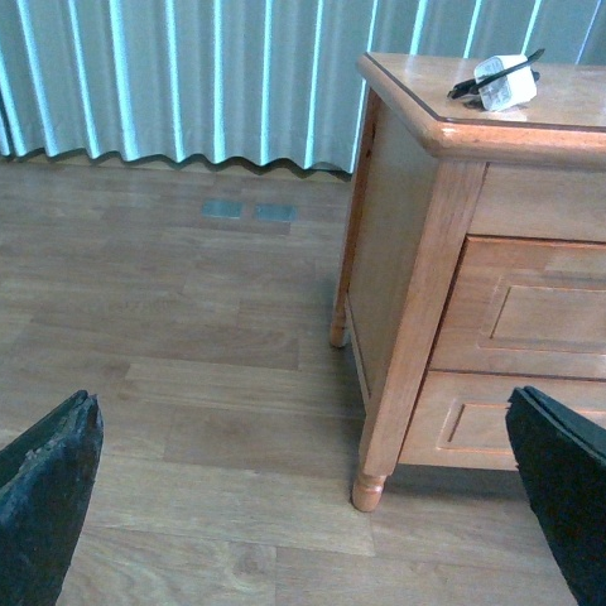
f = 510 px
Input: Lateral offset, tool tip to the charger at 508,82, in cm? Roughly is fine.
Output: Right by 19 cm.
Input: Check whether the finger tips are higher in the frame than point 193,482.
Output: Yes.
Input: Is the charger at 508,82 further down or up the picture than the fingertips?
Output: Up.
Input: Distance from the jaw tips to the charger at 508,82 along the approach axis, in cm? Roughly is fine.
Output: 34 cm.
